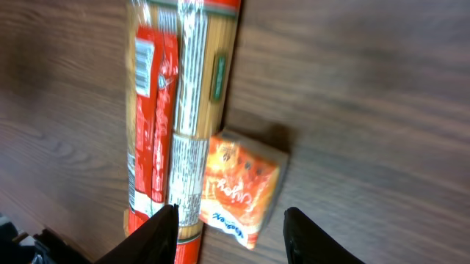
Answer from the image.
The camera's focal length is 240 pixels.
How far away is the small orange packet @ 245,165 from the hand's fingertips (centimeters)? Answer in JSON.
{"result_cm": 6.2}

